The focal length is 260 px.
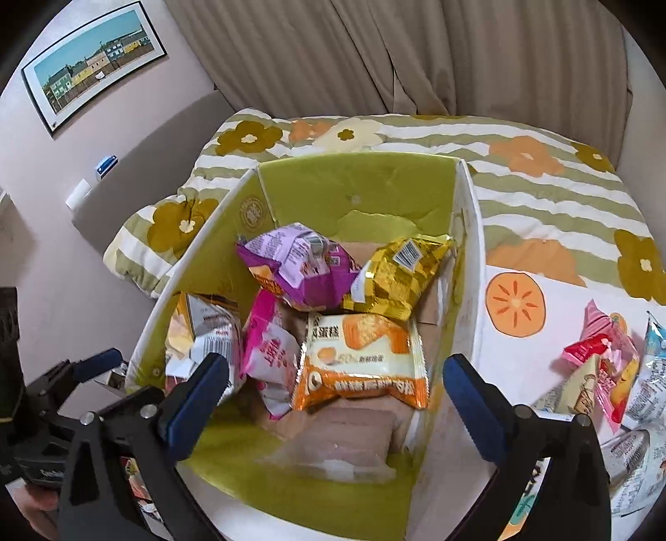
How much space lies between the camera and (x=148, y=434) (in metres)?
0.05

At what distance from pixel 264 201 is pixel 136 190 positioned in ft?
2.90

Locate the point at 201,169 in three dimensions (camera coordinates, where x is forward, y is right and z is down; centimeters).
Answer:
(85.3, -52.6, -45.6)

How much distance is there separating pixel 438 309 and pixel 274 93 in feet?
4.38

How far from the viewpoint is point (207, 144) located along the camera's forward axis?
2.961ft

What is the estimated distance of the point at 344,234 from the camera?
32.9 cm

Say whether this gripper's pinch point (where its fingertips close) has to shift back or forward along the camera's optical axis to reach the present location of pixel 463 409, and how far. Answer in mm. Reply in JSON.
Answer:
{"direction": "back", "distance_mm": 46}

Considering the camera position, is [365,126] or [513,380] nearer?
[513,380]

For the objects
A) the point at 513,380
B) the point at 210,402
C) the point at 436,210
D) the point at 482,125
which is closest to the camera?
the point at 210,402

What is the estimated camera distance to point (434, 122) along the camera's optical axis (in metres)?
0.76

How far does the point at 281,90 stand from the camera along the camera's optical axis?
39.72 inches

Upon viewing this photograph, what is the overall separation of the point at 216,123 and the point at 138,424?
138.3 centimetres

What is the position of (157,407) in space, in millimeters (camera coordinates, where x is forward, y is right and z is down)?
(65, -60, 42)

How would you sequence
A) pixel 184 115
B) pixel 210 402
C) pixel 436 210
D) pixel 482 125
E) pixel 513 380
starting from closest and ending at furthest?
pixel 210 402, pixel 513 380, pixel 436 210, pixel 482 125, pixel 184 115

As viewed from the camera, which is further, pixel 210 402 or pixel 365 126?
pixel 365 126

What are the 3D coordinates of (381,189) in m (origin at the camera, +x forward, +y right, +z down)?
(0.284, 0.057, -0.110)

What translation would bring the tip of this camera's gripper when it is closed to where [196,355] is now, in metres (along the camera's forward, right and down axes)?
(0.045, -0.108, 0.020)

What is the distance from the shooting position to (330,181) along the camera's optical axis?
0.971 feet

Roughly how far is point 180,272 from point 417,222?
0.885ft

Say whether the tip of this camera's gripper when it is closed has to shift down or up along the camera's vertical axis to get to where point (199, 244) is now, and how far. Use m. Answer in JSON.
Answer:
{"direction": "up", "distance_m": 0.077}

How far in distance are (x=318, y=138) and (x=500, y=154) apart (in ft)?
2.16

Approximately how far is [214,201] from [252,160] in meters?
0.22

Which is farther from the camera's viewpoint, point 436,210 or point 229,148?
point 229,148

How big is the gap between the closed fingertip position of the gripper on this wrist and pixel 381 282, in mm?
113

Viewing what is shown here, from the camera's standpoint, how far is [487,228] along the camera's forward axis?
46.4 centimetres

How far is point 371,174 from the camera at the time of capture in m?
0.28

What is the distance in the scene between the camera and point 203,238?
0.25m
